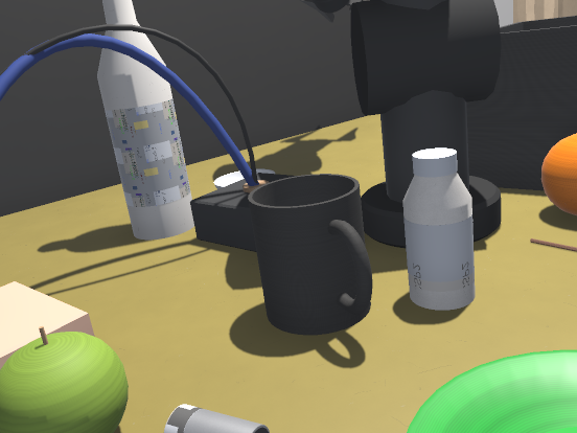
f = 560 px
Prompt: Looking at this photo, what's the depth of the mug at [312, 252] in centimetres? Number only.
Response: 37.9

Prompt: I'd like to know the distance between the mug at [312, 252] and the bottle at [439, 232]. [centimetres] Number only.
Response: 9.0

Prompt: closer one? the point at [109, 191] / the bottle at [439, 232]
Response: bottle at [439, 232]

Prompt: Depth reading at the point at [553, 245] in centimetres? Number only.
Response: 48.4

Prompt: How far from the point at [38, 289] is the point at [434, 220] in centimetres? Number only.
Response: 38.6

Prompt: I'd like to know which is nearer the camera: the point at [55, 174] or the point at [539, 214].
Response: point at [539, 214]

Prompt: Calculate the distance from the point at [553, 245] to the point at [539, 214]. [centimetres] Number only.
Response: 8.1

Prompt: Can you tell how far the point at [434, 220] is from the camera in centimetres? Number only.
Response: 38.8

